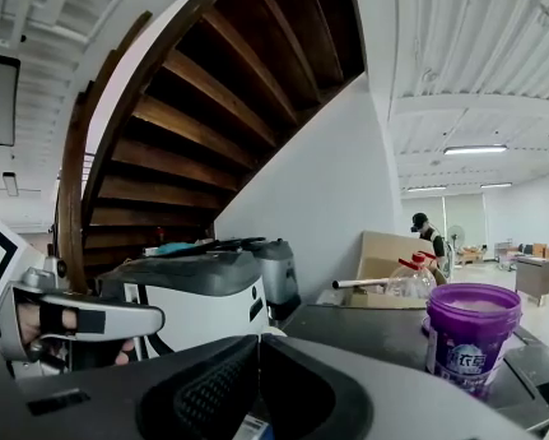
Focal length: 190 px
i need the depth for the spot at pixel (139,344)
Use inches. 19.3 in
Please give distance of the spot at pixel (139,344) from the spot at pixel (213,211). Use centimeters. 158.2 cm
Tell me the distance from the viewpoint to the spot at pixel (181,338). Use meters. 0.484 m
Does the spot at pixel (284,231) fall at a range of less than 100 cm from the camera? no
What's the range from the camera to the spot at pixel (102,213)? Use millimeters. 1094 mm
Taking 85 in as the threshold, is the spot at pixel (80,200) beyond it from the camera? no
